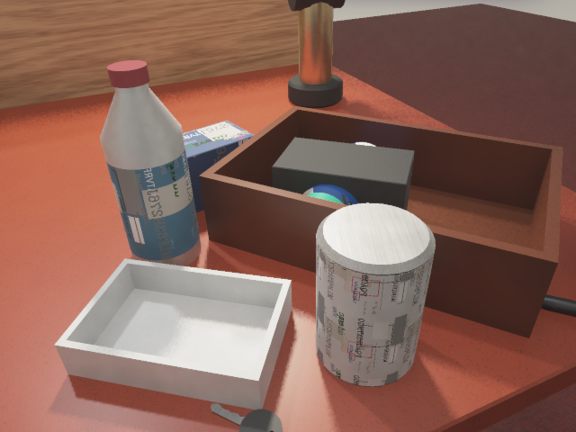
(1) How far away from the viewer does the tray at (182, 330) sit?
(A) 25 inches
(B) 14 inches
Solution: B
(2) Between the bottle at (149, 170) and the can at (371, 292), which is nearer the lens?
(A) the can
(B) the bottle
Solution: A
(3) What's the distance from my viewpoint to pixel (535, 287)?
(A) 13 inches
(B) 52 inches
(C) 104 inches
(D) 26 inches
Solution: A
